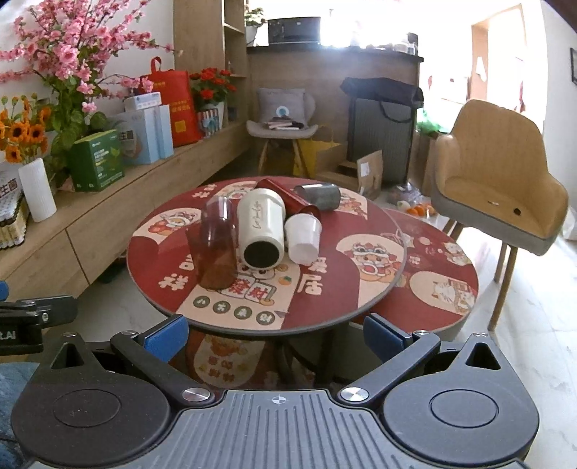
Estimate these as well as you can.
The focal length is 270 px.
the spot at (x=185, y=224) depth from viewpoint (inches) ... 21.7
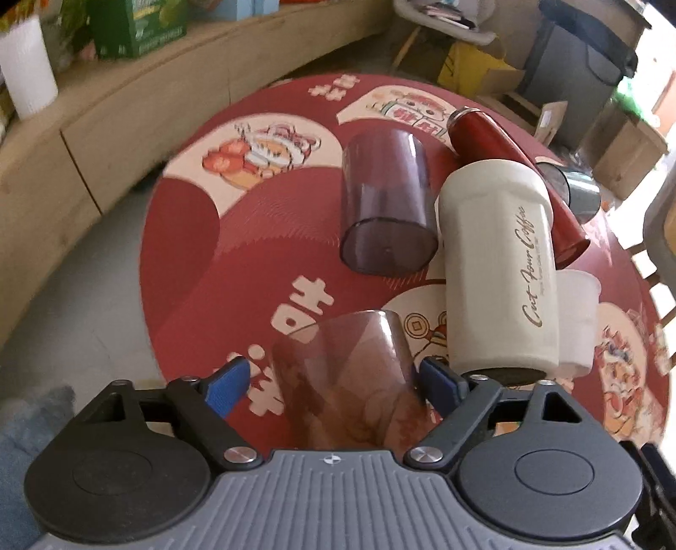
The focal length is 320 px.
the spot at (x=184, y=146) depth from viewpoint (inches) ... 10.6
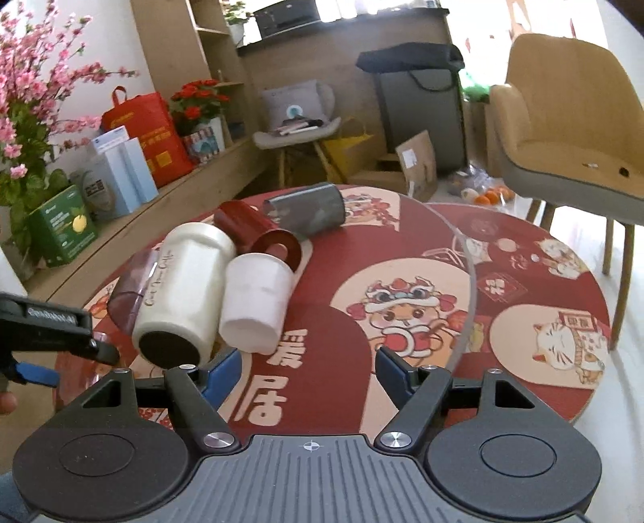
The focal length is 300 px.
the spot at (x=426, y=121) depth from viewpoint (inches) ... 53.1
